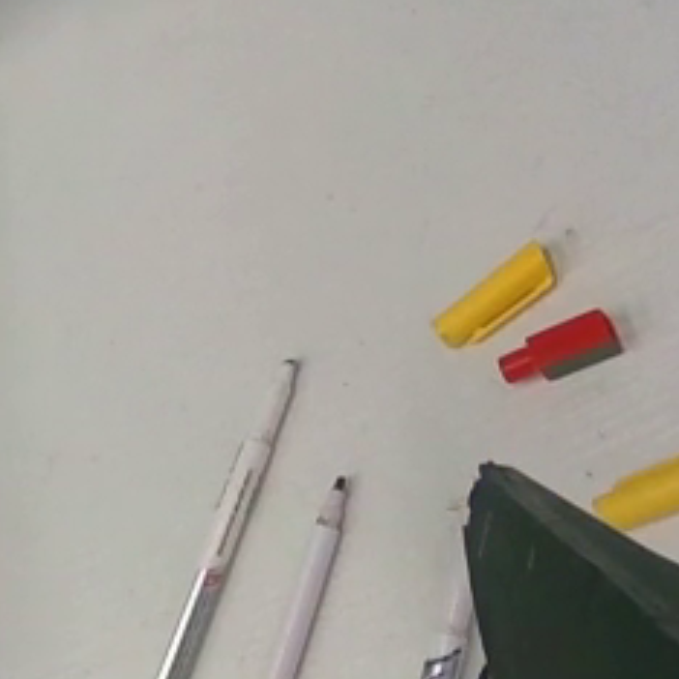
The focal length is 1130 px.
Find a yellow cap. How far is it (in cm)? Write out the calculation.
Position in the image: (523, 277)
Opposite edges: (447, 340), (548, 258)
Size in the image = sqrt((548 - 447)**2 + (340 - 258)**2) = 130 px
Actual size ~ 3.9 cm
Distance from the camera = focal length * actual size / size in the image = 1130 * 3.9 / 130 = 33.9 cm
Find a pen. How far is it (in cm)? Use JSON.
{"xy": [253, 462], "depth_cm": 38.2}
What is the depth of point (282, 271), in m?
0.407
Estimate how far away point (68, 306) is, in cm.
46.0
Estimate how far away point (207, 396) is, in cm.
40.8
